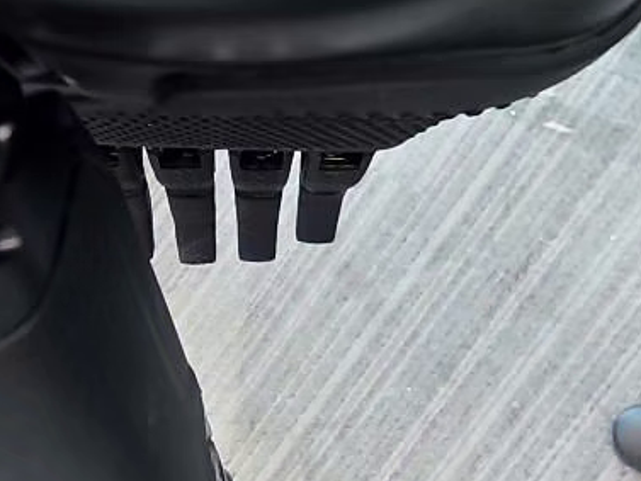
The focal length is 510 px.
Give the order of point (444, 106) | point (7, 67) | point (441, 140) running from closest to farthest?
1. point (7, 67)
2. point (444, 106)
3. point (441, 140)

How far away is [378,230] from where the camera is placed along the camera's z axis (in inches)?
23.70

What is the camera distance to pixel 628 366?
51.4 cm

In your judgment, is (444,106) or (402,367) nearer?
(444,106)

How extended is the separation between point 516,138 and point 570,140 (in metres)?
0.05

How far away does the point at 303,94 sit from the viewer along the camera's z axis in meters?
0.07

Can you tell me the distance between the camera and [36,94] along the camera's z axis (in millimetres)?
59

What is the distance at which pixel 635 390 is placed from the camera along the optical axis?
20.07 inches

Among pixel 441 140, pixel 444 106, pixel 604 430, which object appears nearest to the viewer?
pixel 444 106

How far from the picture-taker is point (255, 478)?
0.60 meters

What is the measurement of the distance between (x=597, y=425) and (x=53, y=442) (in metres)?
0.55

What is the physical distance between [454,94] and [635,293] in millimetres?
528

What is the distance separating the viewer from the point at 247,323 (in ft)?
2.09

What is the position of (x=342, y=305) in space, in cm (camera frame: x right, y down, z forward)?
(2.4, 7.3, 59.9)

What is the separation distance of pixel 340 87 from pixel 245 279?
1.937 feet

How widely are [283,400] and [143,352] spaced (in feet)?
1.83

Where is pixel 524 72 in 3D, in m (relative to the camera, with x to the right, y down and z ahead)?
(0.028, -0.023, 0.074)

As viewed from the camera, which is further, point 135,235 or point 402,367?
point 402,367

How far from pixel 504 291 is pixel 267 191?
0.45 meters

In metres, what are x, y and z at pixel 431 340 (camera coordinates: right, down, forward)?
(0.113, 0.104, 0.564)

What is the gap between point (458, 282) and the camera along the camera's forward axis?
0.57m

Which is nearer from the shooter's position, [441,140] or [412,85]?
[412,85]

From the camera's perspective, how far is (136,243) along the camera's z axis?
0.07 m
